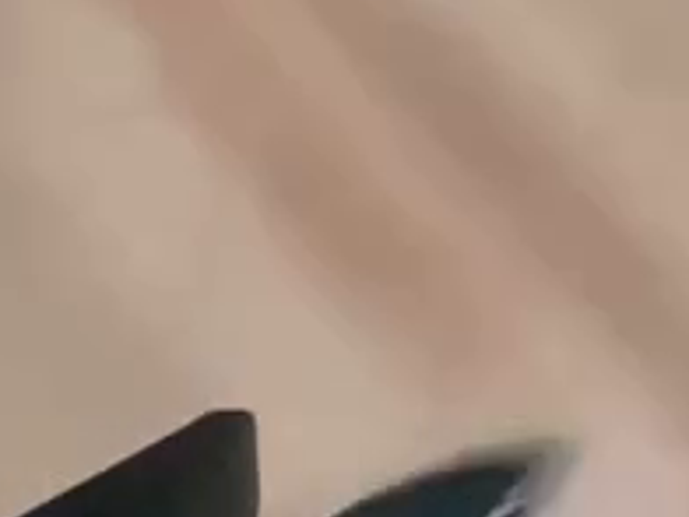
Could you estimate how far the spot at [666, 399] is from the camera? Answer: Looks like 29.4 cm.
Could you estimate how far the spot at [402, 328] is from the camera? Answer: Looks like 30.9 cm.
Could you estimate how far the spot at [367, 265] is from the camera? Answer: Looks like 31.9 cm.
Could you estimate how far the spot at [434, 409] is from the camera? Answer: Looks like 29.7 cm.
